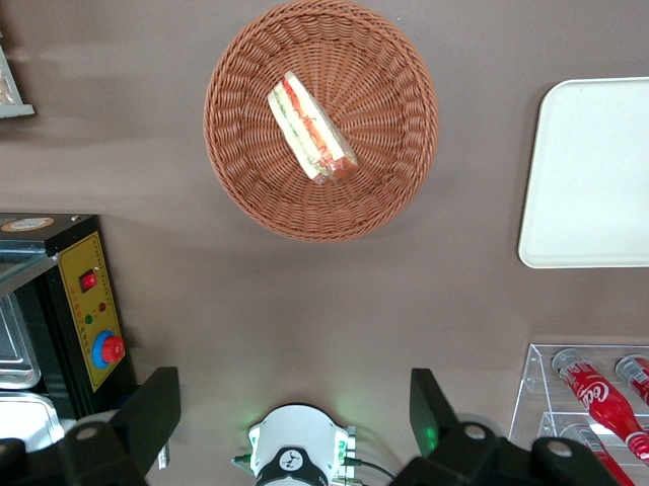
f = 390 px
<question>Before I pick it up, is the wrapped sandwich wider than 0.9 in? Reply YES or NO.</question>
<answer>YES</answer>
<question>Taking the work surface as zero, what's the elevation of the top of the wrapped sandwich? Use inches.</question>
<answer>Its top is 5.1 in up.</answer>
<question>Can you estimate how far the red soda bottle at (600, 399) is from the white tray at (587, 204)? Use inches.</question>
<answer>Looks like 11.0 in.</answer>
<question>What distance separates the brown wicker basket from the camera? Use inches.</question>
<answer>The brown wicker basket sits about 19.9 in away.</answer>
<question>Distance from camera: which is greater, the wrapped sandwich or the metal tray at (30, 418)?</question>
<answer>The metal tray is further.</answer>
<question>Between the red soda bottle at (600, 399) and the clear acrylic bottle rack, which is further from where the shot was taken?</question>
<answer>The clear acrylic bottle rack, I'd say.</answer>
